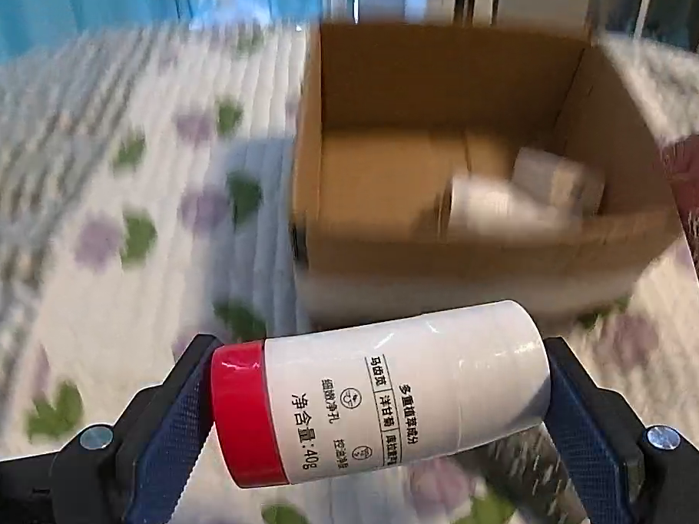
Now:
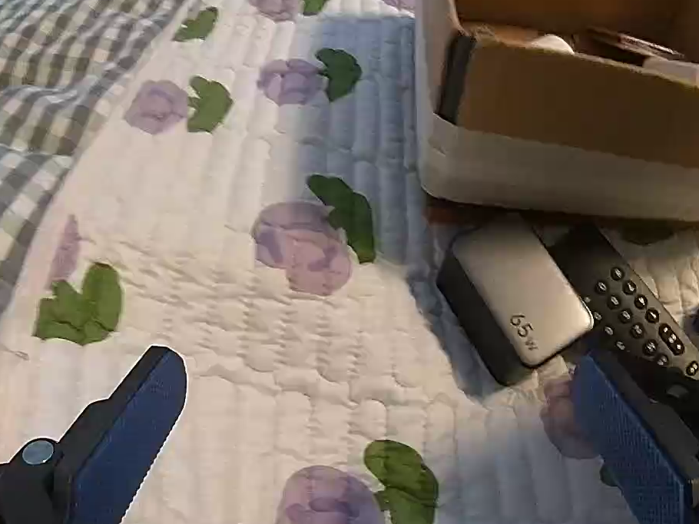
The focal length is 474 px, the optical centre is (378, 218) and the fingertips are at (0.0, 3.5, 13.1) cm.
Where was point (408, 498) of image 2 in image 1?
out of view
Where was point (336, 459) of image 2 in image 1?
[240, 515]
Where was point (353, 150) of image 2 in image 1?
[253, 273]
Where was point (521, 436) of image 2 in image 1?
[383, 500]
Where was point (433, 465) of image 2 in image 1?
[313, 519]
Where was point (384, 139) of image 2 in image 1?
[279, 260]
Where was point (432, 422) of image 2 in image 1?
[313, 488]
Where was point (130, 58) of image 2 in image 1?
[75, 193]
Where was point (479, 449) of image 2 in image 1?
[349, 509]
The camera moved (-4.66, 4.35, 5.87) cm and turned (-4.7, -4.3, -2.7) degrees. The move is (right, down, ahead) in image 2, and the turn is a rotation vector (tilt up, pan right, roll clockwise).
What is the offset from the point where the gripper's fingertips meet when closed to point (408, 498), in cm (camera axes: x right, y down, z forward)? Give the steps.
Same point in image 1: out of view, so can't triangulate
Depth ≈ 15.6 cm
Right of the camera ≈ 1.1 cm
Down from the camera ≈ 10.6 cm
Offset = (right, down, depth) − fingertips = (1.1, 10.6, 15.6) − (0.0, 3.5, 13.1) = (1.1, 7.1, 2.5) cm
Between the fingers? no
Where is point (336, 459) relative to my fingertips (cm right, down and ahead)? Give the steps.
Same point in image 1: (240, 515)
Lens distortion: too large to triangulate
Depth ≈ 16.0 cm
Right of the camera ≈ -1.6 cm
Down from the camera ≈ 9.0 cm
Offset = (right, down, depth) − fingertips = (-1.6, 9.0, 16.0) − (0.0, 3.5, 13.1) = (-1.6, 5.5, 2.9) cm
Between the fingers? no
